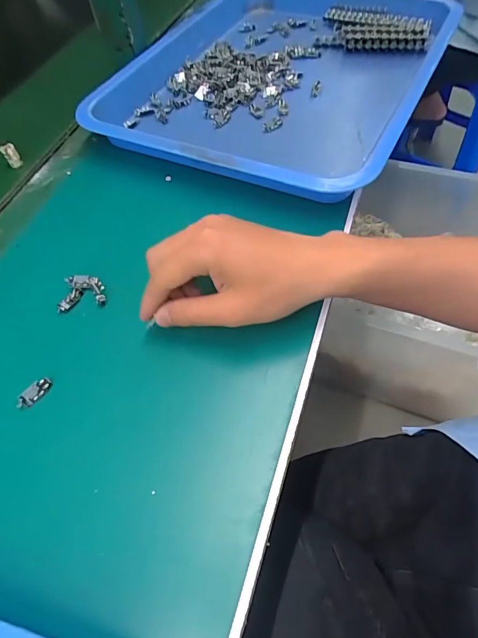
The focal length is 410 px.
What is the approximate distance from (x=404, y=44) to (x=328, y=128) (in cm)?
20.4

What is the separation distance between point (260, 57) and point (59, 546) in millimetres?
562

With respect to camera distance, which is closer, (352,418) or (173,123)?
(173,123)

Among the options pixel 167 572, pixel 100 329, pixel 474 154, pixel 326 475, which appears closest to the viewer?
pixel 167 572

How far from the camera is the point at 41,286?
0.378 meters

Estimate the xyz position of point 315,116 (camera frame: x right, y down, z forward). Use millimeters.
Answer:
(89, -234, 475)

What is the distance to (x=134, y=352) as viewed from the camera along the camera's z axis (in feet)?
1.101

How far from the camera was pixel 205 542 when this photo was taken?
0.290 metres

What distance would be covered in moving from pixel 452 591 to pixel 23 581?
0.979 feet

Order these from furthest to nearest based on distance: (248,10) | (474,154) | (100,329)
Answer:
1. (474,154)
2. (248,10)
3. (100,329)

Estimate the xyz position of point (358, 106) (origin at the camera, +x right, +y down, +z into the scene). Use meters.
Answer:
(0.140, -0.248, 0.476)

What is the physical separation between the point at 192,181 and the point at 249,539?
1.112ft

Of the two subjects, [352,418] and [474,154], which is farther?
[474,154]

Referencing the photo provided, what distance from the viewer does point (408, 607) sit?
320mm

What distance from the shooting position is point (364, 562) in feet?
1.154

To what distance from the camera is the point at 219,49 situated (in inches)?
22.25

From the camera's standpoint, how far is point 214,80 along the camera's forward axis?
52.4 centimetres

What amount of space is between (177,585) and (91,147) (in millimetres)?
456

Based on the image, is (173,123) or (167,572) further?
(173,123)

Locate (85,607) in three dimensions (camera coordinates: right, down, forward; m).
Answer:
(-0.093, 0.175, 0.253)

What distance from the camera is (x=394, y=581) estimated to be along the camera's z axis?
13.37 inches

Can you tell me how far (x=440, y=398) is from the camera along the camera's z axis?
2.851 ft

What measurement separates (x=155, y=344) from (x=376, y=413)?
859 mm
